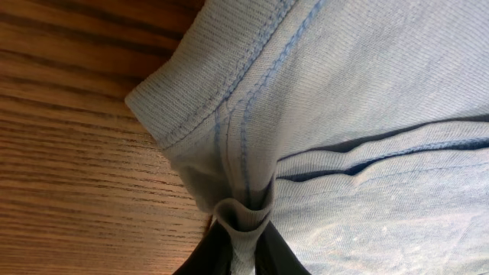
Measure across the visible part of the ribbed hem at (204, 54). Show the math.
Real span: about 1.8 cm
Edge pixels: (184, 38), (237, 82)
Apparent span = sqrt((237 - 184)^2 + (82 - 38)^2) = 69 px
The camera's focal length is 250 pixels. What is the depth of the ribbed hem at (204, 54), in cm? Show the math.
Distance = focal length * real span / apparent span = 250 * 1.8 / 69 = 6.5 cm
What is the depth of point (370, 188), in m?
0.103
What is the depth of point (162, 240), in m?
0.109
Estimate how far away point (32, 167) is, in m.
0.081
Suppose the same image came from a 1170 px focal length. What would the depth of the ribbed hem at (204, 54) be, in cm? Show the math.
Distance = focal length * real span / apparent span = 1170 * 1.8 / 69 = 30.5 cm
